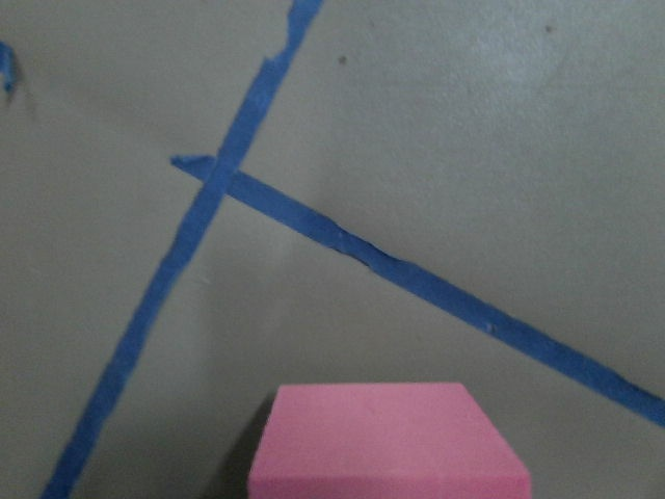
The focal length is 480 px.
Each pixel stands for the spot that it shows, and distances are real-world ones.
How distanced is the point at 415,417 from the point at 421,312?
0.05 meters

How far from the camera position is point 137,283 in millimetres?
178

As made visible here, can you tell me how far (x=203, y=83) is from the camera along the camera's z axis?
6.90 inches

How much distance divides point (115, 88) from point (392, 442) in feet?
0.50

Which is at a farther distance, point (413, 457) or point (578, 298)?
point (578, 298)

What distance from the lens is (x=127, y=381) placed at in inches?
7.06

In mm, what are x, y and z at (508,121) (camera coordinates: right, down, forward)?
(63, -45, 172)

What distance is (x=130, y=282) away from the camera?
17.8 cm

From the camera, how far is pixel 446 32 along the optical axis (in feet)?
0.56

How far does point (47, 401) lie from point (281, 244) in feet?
0.35

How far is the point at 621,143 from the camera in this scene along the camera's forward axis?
0.17 metres

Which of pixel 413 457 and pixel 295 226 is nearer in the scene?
pixel 413 457

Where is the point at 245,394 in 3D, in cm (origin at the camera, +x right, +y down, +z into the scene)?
(-3.3, 5.4, 17.8)

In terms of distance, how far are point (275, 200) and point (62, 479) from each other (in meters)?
0.13

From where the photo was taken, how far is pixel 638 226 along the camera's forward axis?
172 mm

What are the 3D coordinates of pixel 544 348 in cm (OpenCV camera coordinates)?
(7.6, 3.6, 17.4)

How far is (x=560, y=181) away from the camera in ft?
0.56

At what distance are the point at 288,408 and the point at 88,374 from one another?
0.09m

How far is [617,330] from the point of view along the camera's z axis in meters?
0.17

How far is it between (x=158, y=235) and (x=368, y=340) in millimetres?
86
